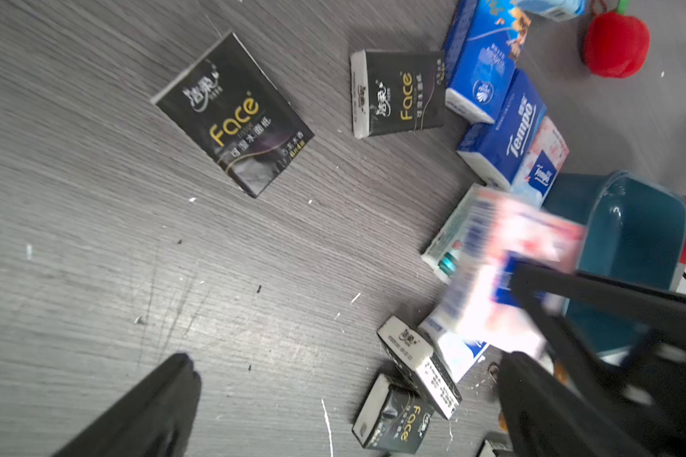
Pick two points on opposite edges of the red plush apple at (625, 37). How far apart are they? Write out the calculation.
Actual span ≈ 6.1 cm
Edges: (587, 27), (650, 44)
Span in the image = sqrt((650 - 587)^2 + (44 - 27)^2) = 65 px
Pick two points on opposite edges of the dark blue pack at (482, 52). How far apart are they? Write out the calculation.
Actual span ≈ 5.2 cm
Edges: (445, 40), (515, 64)
Span in the image = sqrt((515 - 445)^2 + (64 - 40)^2) = 74 px
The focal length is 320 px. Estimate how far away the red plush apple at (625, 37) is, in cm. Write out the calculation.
Distance = focal length * actual span / span in the image = 320 * 6.1 / 65 = 30.0 cm
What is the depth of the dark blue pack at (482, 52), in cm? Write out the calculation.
Distance = focal length * actual span / span in the image = 320 * 5.2 / 74 = 22.5 cm
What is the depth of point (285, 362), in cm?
21.7
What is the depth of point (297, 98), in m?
0.191
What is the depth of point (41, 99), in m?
0.137
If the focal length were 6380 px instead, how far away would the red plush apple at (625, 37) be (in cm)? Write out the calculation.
Distance = focal length * actual span / span in the image = 6380 * 6.1 / 65 = 598.7 cm
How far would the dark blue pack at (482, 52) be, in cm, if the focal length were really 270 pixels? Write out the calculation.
Distance = focal length * actual span / span in the image = 270 * 5.2 / 74 = 19.0 cm
